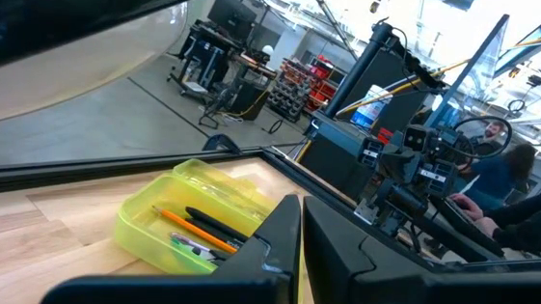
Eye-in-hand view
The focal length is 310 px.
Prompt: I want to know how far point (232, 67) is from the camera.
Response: about 318.3 cm

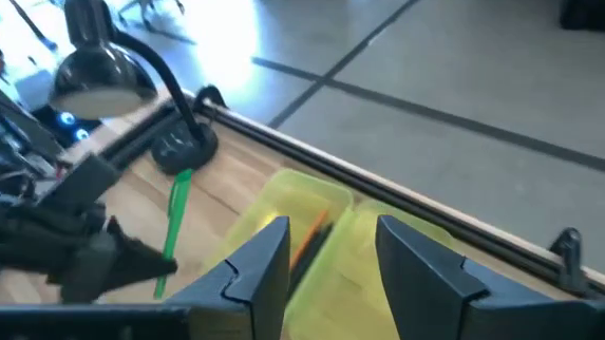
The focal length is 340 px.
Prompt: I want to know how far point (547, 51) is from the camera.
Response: about 198.7 cm

